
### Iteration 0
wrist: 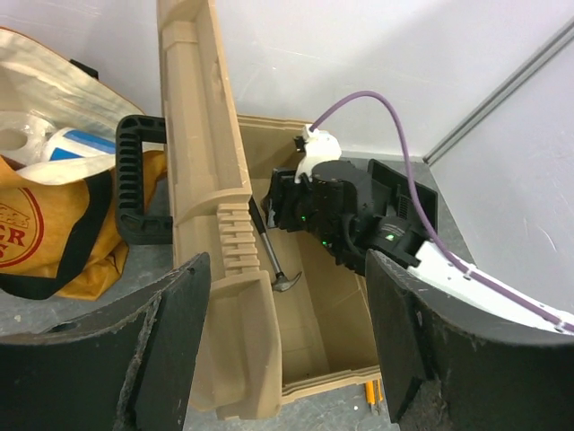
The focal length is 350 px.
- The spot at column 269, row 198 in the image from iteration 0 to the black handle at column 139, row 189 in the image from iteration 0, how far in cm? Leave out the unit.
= 25.6

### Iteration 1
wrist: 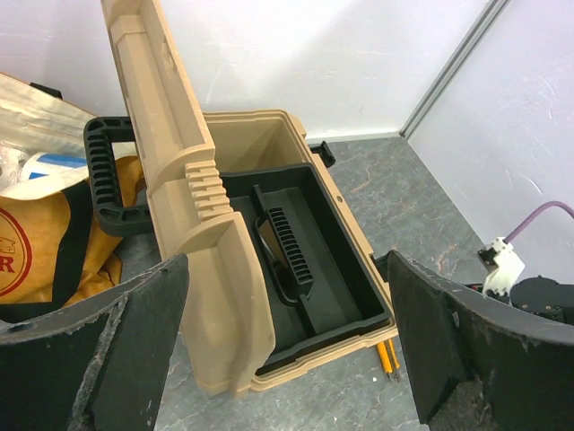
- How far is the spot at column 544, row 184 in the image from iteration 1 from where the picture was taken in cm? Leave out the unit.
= 77.3
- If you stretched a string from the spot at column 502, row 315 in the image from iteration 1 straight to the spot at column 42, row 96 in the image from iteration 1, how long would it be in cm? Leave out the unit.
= 58.8
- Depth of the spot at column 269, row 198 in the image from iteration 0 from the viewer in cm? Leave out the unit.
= 55.5
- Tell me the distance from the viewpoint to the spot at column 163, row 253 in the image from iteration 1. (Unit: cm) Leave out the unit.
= 21.1
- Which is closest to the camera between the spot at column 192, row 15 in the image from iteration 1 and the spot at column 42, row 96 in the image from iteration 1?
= spot at column 42, row 96 in the image from iteration 1
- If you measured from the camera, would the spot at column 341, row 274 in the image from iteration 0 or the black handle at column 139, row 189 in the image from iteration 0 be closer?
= black handle at column 139, row 189 in the image from iteration 0
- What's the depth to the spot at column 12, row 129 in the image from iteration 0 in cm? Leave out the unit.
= 49.9
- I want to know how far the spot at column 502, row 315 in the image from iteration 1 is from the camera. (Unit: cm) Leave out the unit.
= 8.2
